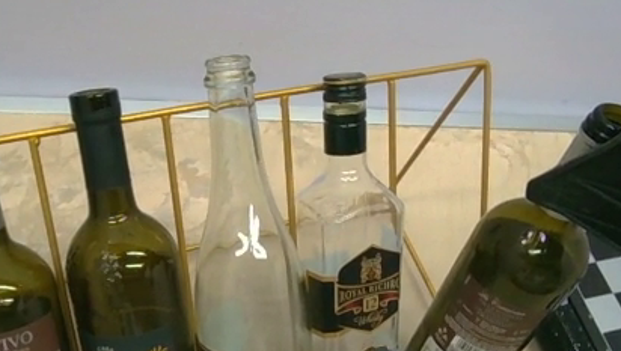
**How far back from the lens is the bottle located at 493,294?**
~44.9 cm

**How far back from the lens is pixel 59,213?**
~57.7 cm

**How far back from the lens is pixel 303,131?**
~71.4 cm

